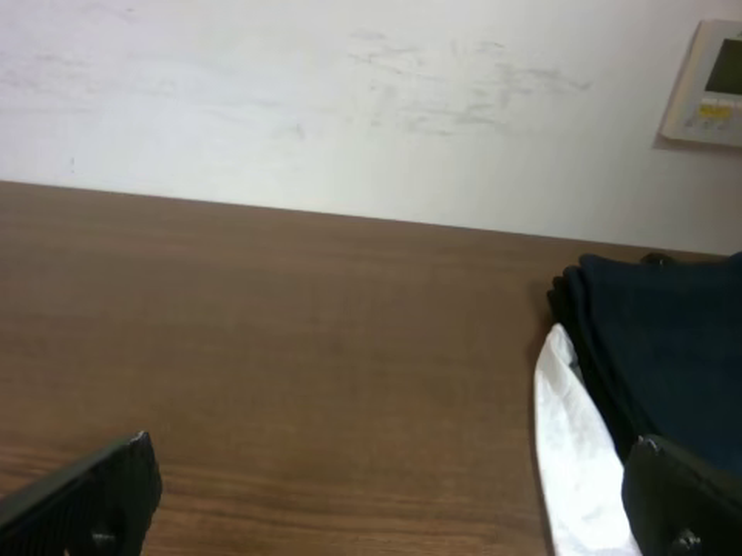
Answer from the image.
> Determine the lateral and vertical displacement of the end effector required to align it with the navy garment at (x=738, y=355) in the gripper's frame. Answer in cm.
27.3 to the right and 15.0 down
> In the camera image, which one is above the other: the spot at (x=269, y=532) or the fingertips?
The fingertips.
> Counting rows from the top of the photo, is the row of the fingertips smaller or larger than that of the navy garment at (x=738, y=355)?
Larger.
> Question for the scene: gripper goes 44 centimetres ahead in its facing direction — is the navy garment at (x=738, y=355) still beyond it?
No.
